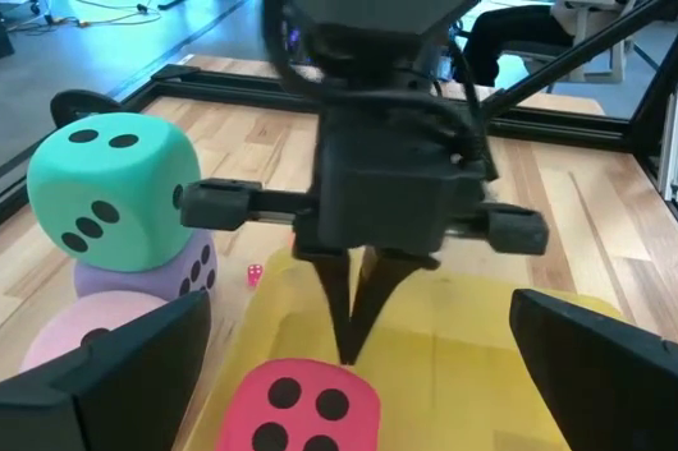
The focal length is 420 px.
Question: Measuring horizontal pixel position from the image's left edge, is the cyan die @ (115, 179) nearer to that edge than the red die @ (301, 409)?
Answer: yes

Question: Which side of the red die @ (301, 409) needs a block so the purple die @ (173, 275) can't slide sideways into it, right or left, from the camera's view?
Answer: left

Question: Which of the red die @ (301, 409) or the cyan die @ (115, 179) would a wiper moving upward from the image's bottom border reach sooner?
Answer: the red die

